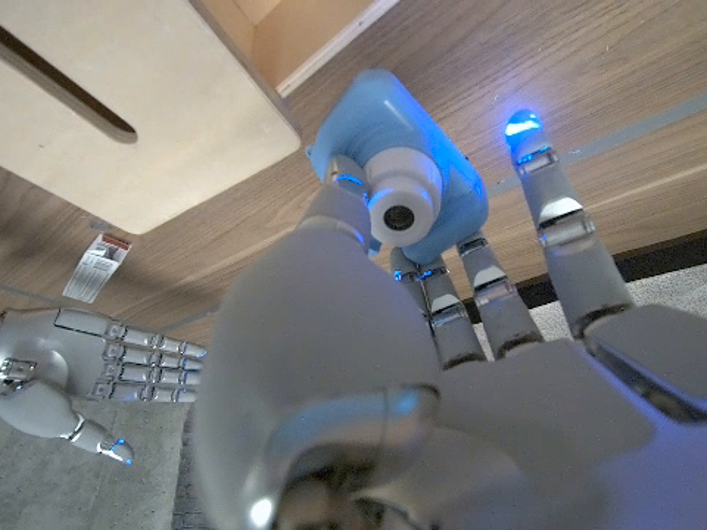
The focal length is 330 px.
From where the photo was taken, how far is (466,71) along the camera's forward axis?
25.7cm

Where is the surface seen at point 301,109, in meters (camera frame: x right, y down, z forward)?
(-0.043, -0.121, 0.287)

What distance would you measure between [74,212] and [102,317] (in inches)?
4.43

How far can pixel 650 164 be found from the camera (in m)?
0.329

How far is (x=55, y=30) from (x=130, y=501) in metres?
0.917

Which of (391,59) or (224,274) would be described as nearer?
(391,59)

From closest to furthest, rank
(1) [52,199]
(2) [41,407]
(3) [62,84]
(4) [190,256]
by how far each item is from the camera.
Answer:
(3) [62,84], (2) [41,407], (1) [52,199], (4) [190,256]

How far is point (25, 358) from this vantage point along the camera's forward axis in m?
0.341

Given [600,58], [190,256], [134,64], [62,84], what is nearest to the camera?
[134,64]

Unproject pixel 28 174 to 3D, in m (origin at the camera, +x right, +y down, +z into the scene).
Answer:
(-0.178, -0.045, 0.197)

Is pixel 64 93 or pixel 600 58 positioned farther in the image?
pixel 600 58

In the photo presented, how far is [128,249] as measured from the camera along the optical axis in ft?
1.452

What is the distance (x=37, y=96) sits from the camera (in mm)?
161

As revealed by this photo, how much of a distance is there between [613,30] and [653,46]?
40mm

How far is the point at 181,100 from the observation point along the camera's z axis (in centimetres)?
16.1

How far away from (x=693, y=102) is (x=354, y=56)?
0.300 meters

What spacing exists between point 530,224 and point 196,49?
40.1cm

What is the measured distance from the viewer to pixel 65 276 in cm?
51.0

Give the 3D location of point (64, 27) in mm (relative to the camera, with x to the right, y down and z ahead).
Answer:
(-110, -83, 137)

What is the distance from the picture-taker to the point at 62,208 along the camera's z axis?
15.37 inches

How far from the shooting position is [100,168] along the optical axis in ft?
0.637

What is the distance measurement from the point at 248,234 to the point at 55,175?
9.20 inches

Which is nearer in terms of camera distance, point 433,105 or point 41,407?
point 433,105
